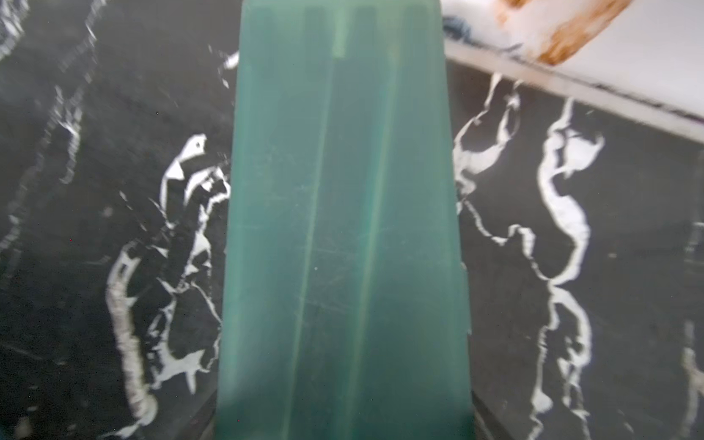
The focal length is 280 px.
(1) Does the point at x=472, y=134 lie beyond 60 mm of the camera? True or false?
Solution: true
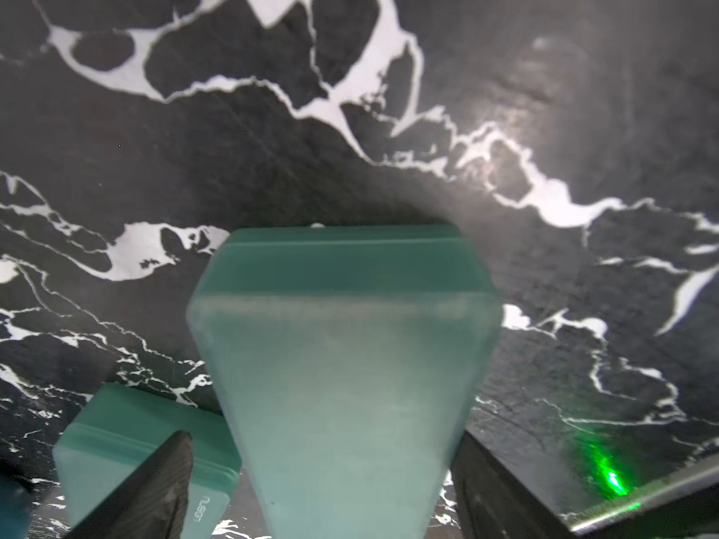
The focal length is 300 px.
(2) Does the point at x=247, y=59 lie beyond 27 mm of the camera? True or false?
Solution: true
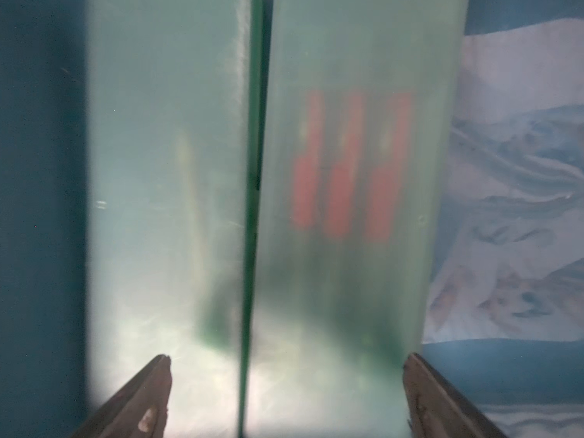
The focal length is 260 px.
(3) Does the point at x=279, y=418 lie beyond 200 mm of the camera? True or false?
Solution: false
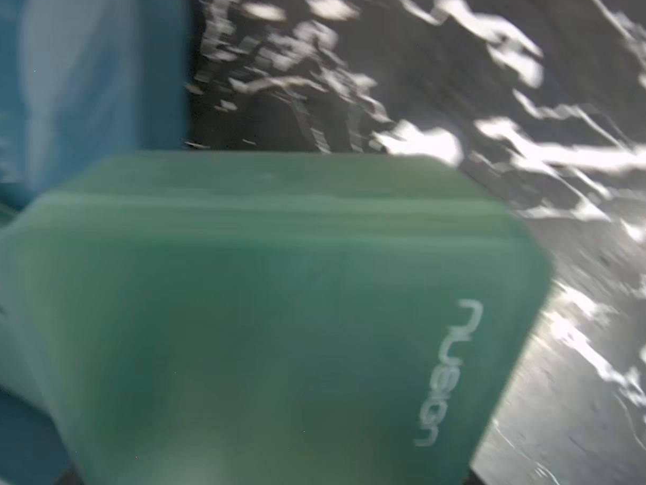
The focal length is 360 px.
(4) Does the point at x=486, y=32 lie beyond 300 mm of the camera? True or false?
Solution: false
